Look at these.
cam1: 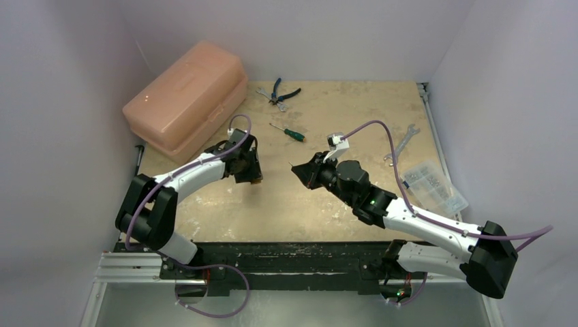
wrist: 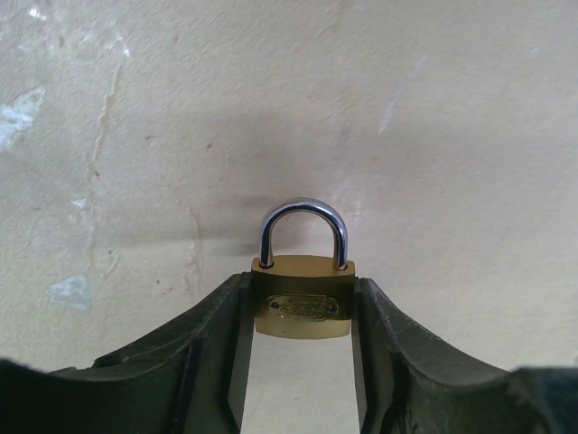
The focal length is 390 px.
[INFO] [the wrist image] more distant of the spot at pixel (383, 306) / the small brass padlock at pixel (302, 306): the small brass padlock at pixel (302, 306)
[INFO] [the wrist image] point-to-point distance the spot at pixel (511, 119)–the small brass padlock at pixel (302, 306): 5.1 inches
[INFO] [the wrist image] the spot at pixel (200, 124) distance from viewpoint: 5.9 inches
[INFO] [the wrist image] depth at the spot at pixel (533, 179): 7.4 inches
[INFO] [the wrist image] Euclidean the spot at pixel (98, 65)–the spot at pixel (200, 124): 1.5 inches
